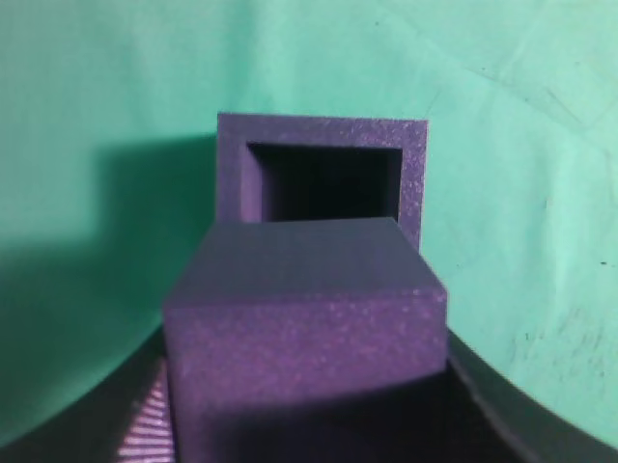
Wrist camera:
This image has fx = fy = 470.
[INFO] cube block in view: True
